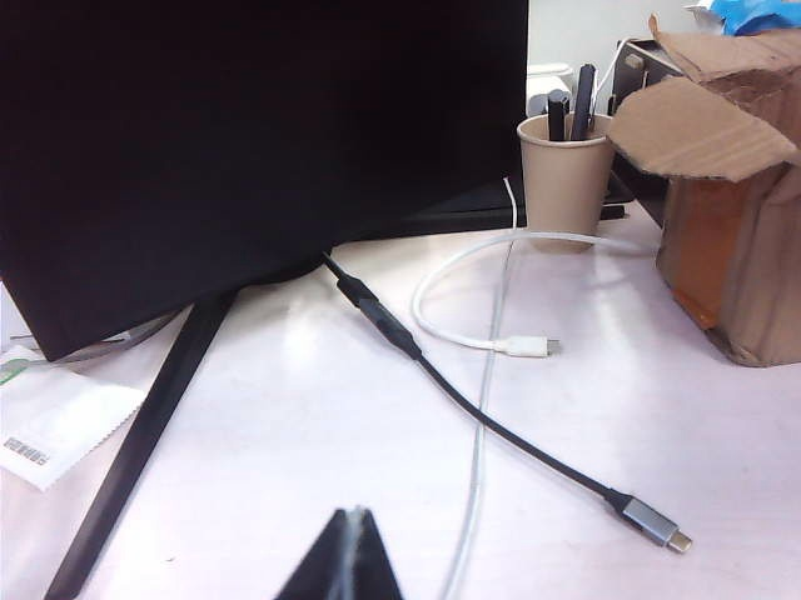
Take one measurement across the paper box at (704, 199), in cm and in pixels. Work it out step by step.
Real size ≈ 18.1 cm
Endpoints: (704, 34), (704, 328)
Apparent size = 328 - 34 = 294 px
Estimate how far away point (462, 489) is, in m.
0.270
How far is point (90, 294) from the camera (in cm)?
31.0
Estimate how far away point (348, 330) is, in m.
0.388
